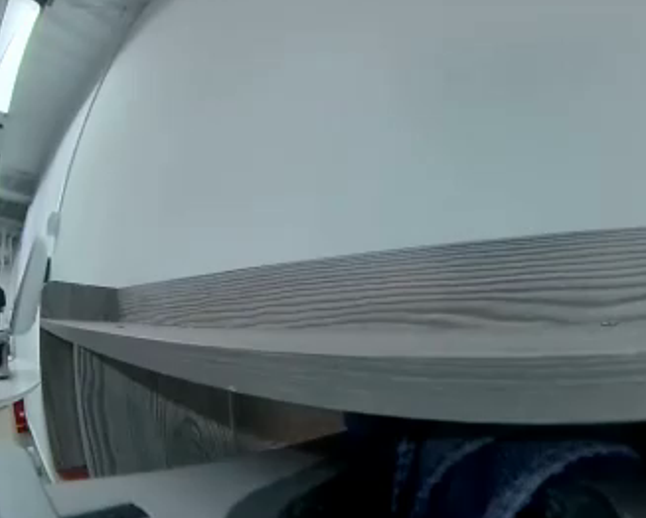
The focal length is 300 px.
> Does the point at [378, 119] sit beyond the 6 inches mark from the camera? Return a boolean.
true
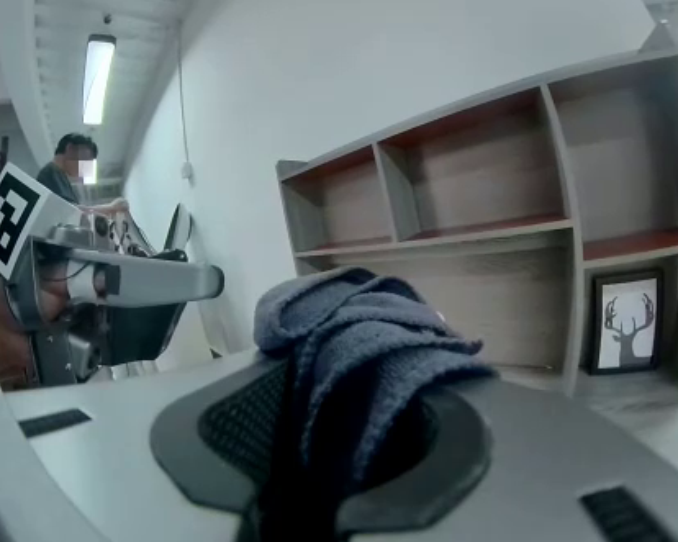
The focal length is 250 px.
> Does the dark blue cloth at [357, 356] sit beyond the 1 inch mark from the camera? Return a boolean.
true
